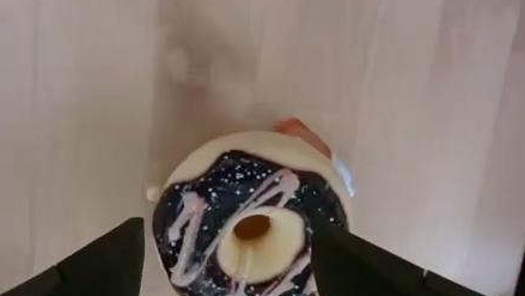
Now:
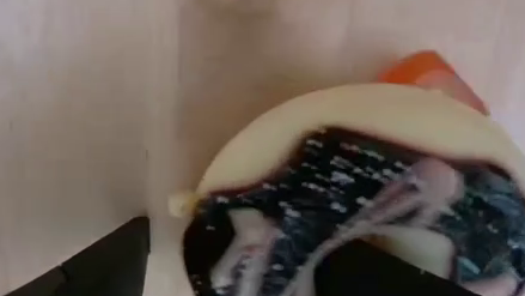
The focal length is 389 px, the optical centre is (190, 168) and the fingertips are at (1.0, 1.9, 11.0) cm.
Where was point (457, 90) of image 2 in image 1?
[309, 138]
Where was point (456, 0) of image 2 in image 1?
[315, 87]
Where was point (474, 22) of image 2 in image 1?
[327, 100]
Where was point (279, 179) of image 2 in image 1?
[209, 176]
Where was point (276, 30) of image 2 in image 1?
[210, 98]
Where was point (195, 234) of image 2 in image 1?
[161, 208]
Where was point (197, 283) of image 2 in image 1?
[160, 240]
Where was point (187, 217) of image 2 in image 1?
[156, 199]
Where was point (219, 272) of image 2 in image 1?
[173, 231]
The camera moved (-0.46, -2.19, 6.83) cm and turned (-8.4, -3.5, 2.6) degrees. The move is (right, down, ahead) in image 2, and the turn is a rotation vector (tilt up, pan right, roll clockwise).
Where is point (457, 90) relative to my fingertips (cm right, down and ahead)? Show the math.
In image 1: (309, 138)
Lens distortion: small
With the camera's turn undone = (309, 138) rotated by (8.4, 3.5, -2.6) degrees = (336, 72)
Shift in x = 336 - 457 = -121 px
Pixels from centre = 336 - 190 = 146 px
Depth = (focal length * move right - pixels from centre * move ahead) / shift = (389 * (-0.46) - 146 * 6.83) / (-121) = (-178.94 - 997.18) / (-121) = -1176.12 / (-121) = 9.7 cm
Right of the camera = (x - centre x) * depth / focal length = (457 - 190) * 9.7 / 389 = 6.7 cm
Down from the camera = (y - centre y) * depth / focal length = (90 - 168) * 9.7 / 389 = -1.9 cm
From the fingertips = (right, down, depth) - fingertips = (6.7, -1.9, 9.7) - (1.0, 1.9, 11.0) = (5.7, -3.8, -1.3) cm
Would the fingertips close on that exact spot? no
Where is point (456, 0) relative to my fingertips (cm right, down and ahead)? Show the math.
In image 1: (315, 87)
Lens distortion: small
With the camera's turn undone = (315, 87) rotated by (8.4, 3.5, -2.6) degrees = (343, 16)
Shift in x = 343 - 456 = -113 px
Pixels from centre = 343 - 190 = 153 px
Depth = (focal length * move right - pixels from centre * move ahead) / shift = (389 * (-0.46) - 153 * 6.83) / (-113) = (-178.94 - 1044.99) / (-113) = -1223.93 / (-113) = 10.8 cm
Right of the camera = (x - centre x) * depth / focal length = (456 - 190) * 10.8 / 389 = 7.4 cm
Down from the camera = (y - centre y) * depth / focal length = (0 - 168) * 10.8 / 389 = -4.7 cm
From the fingertips = (right, down, depth) - fingertips = (7.4, -4.7, 10.8) - (1.0, 1.9, 11.0) = (6.4, -6.6, -0.2) cm
Would the fingertips close on that exact spot? no
